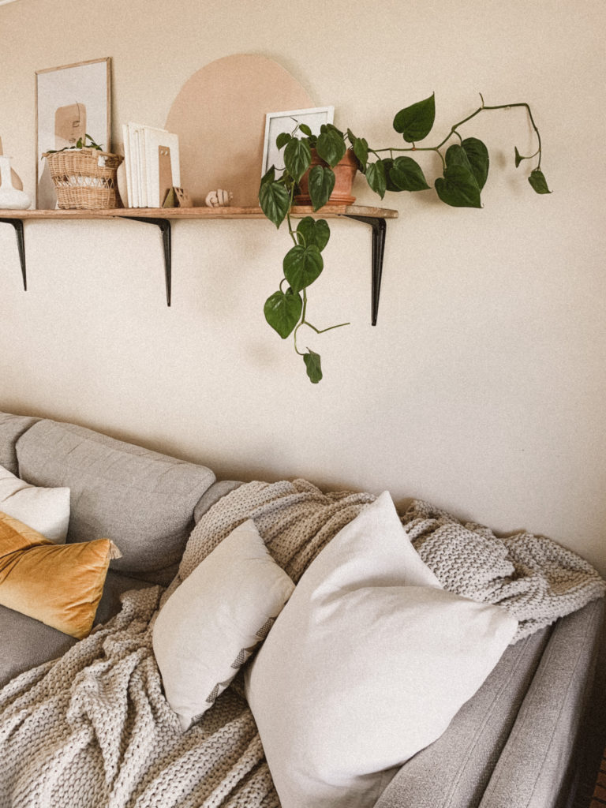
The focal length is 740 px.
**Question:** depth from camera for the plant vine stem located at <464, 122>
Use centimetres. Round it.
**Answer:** Approx. 178 cm.

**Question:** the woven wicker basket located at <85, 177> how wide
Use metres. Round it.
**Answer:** Approx. 0.25 m.

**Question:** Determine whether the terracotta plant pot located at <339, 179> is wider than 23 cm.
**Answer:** No.

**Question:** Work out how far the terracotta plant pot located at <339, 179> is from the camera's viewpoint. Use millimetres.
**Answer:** Approx. 1782 mm.

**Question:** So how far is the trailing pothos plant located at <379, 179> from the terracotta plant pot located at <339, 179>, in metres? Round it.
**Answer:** Approx. 0.11 m.

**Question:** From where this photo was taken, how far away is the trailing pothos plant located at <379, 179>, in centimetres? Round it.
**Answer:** Approx. 172 cm.

